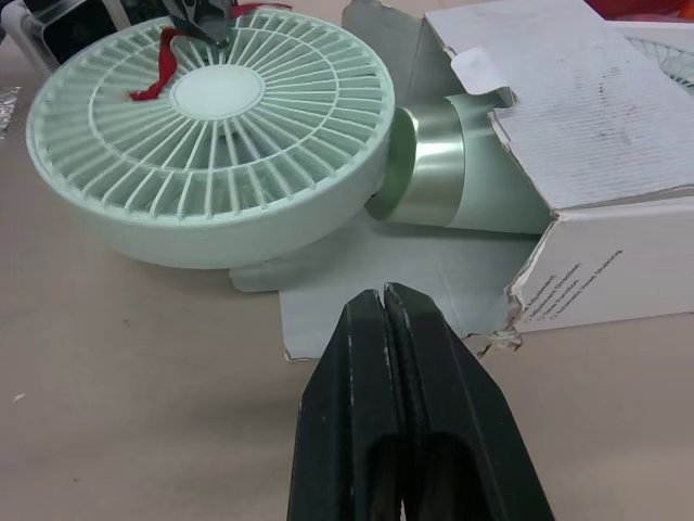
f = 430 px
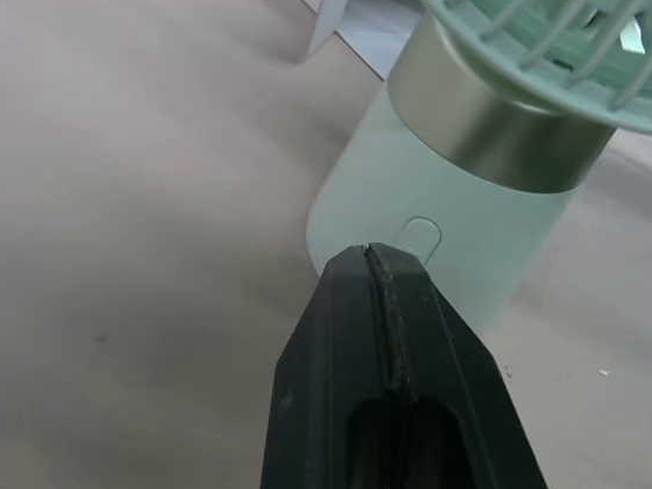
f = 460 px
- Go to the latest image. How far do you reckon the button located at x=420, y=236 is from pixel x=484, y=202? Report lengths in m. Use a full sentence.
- Between the button located at x=420, y=236 and pixel x=484, y=202, the distance is 0.020 m.
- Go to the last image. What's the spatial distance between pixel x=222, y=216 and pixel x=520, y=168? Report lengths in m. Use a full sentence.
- In the real scene, pixel x=222, y=216 and pixel x=520, y=168 are separated by 0.098 m, point to point.
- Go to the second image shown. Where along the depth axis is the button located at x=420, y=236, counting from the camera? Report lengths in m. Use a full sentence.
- The picture puts the button located at x=420, y=236 at a depth of 0.133 m.
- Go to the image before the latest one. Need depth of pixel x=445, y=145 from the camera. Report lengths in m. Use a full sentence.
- The distance from the camera to pixel x=445, y=145 is 0.183 m.
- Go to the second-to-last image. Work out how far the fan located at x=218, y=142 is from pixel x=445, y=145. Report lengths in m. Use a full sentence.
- Going straight from the fan located at x=218, y=142 to pixel x=445, y=145 covers 0.094 m.
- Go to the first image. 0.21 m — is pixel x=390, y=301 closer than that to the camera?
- yes
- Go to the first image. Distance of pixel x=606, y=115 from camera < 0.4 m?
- yes
